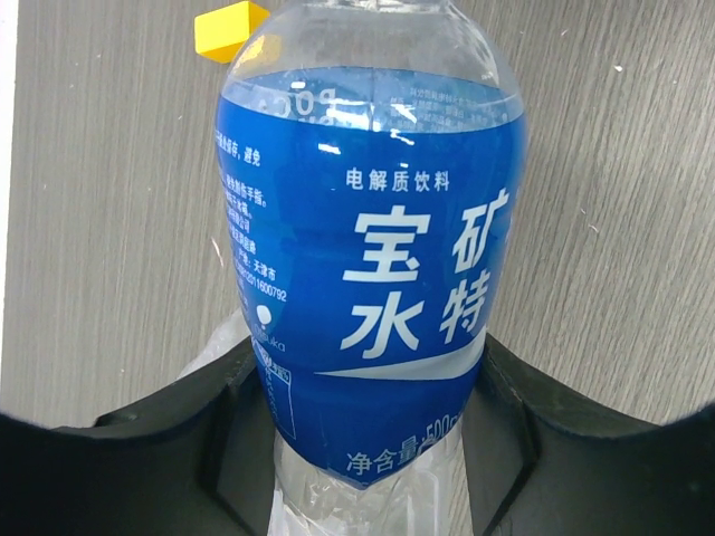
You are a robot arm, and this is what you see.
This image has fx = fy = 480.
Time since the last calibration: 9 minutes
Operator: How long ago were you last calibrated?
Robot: 9 minutes ago
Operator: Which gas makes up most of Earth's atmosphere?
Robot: Nitrogen
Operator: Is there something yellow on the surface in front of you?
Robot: Yes, there is.
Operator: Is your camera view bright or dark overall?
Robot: Bright and well lit.
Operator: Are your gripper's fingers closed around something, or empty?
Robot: Closed around a bottle.
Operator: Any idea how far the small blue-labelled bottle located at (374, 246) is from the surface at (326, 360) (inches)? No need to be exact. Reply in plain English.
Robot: Estimated: 1 inch.
